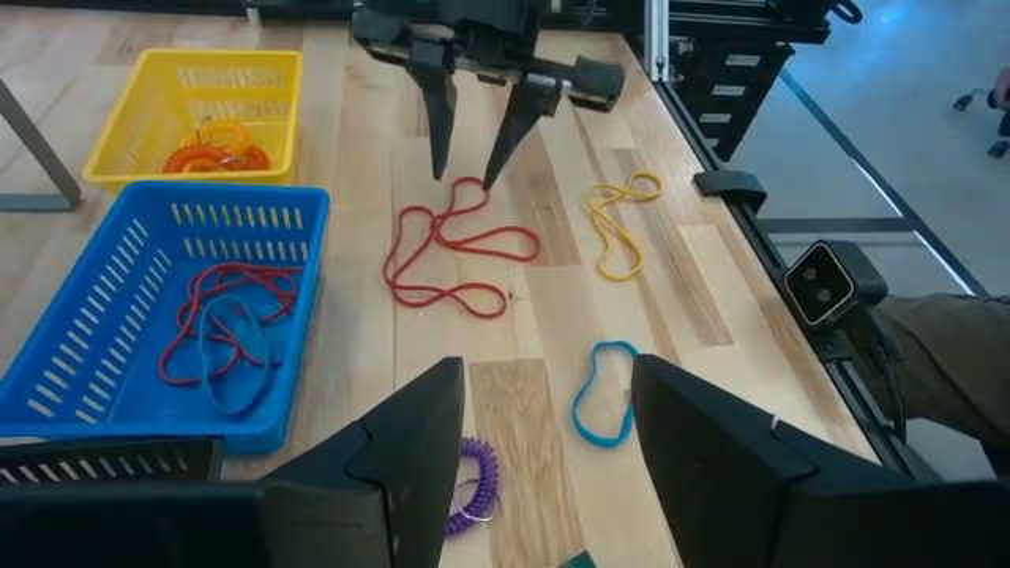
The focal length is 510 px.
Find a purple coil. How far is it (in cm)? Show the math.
Location: (475, 448)
Edges: (469, 528), (485, 443)
Apparent size = √((485 - 469)² + (528 - 443)²) = 86 px
Actual size ≈ 4.1 cm
Depth = focal length · actual size / apparent size = 510 · 4.1 / 86 = 24.3 cm
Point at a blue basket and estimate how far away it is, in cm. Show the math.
Location: (82, 387)
Edges: (51, 305), (308, 322)
Apparent size = √((308 - 51)² + (322 - 305)²) = 258 px
Actual size ≈ 11.5 cm
Depth = focal length · actual size / apparent size = 510 · 11.5 / 258 = 22.7 cm
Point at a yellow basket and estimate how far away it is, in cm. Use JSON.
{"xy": [191, 85], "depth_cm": 39.5}
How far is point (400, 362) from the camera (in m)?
0.30
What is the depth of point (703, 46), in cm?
63.9
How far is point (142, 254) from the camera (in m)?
0.29
